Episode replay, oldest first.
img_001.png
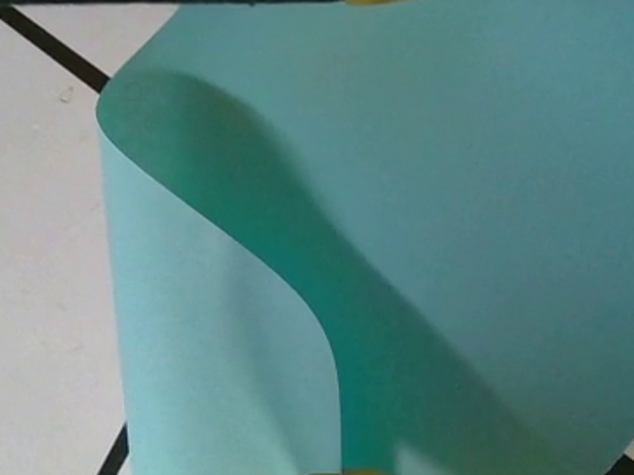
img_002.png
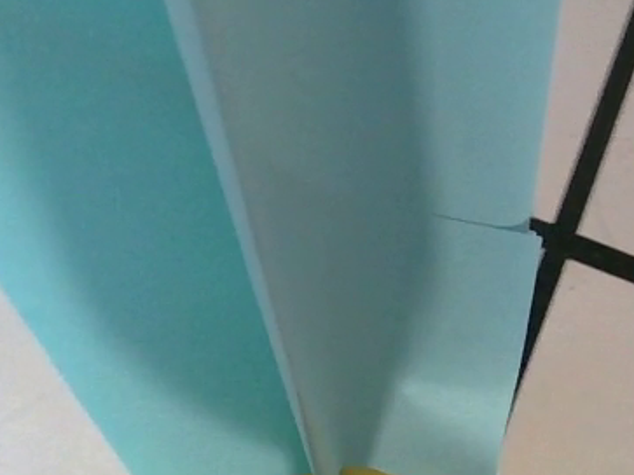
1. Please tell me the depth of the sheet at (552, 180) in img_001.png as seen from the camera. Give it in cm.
9.0 centimeters
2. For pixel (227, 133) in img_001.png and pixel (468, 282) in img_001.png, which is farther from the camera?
pixel (227, 133) in img_001.png
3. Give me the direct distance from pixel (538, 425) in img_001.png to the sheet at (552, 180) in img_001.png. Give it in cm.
3.2 centimeters
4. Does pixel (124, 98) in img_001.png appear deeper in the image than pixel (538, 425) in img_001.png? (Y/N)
Y
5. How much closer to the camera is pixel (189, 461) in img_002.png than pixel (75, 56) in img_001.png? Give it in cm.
3.7 centimeters
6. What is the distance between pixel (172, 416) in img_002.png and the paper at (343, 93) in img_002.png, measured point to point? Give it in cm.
5.4 centimeters
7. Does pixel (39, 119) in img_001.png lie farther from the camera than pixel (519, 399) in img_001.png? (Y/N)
Y
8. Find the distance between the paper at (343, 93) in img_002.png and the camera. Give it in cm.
10.3 centimeters
